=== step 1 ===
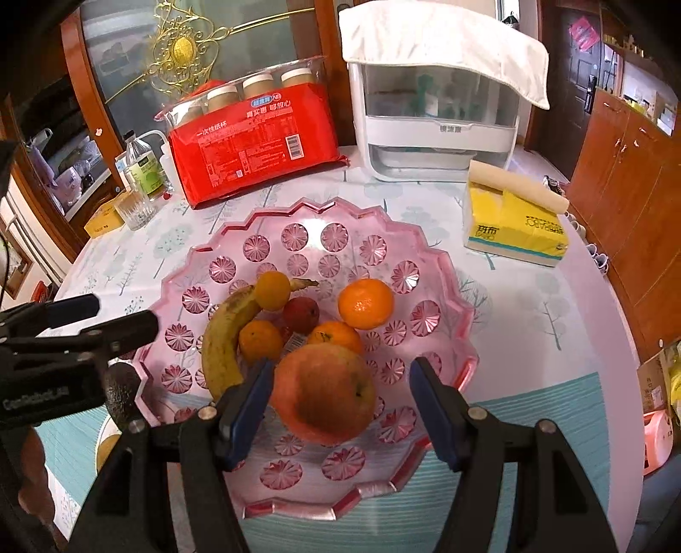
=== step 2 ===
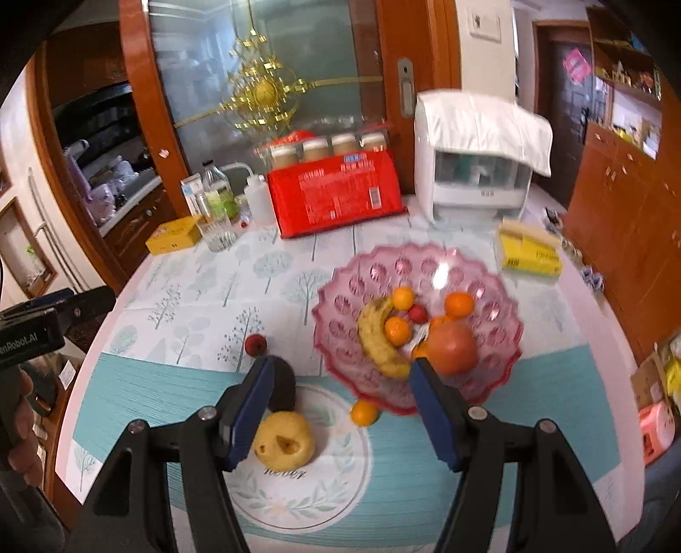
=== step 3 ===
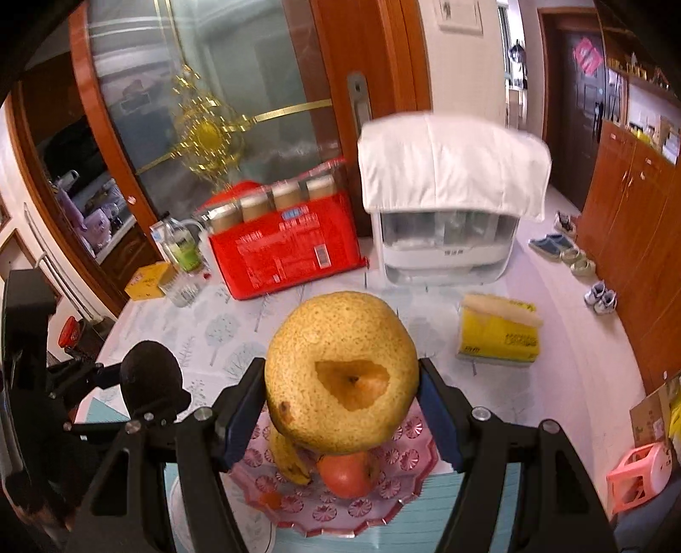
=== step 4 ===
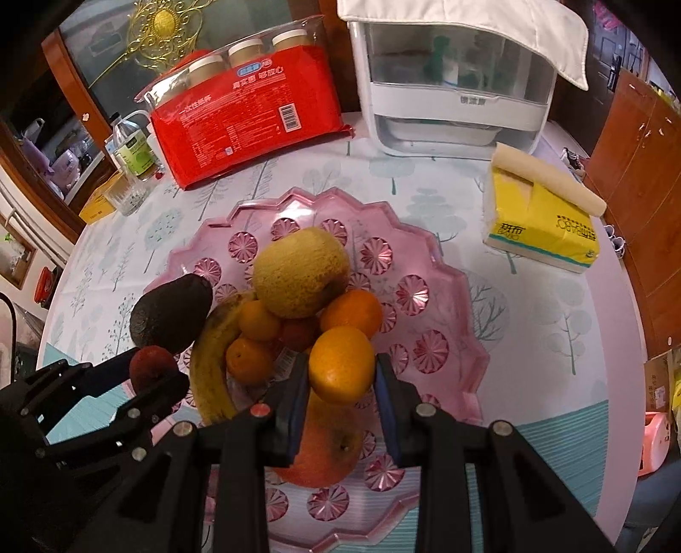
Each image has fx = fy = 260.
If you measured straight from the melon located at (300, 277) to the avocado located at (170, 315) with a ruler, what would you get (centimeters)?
10.3

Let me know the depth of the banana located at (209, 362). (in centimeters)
18.1

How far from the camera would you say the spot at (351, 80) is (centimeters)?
34.5

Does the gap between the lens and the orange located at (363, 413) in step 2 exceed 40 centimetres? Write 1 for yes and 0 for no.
0

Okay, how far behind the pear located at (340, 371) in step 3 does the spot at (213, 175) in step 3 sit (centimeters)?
45.3

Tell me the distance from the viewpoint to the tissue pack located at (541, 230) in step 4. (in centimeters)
18.7

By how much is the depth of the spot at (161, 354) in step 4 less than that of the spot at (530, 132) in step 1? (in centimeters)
176.8

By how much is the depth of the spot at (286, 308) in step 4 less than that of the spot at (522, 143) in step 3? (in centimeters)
9.6

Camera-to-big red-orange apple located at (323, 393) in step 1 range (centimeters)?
13.8

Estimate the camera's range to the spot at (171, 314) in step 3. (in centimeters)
56.4

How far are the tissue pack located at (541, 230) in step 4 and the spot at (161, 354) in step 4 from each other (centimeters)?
31.6

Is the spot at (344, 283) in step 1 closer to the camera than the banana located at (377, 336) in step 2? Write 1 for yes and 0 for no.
1

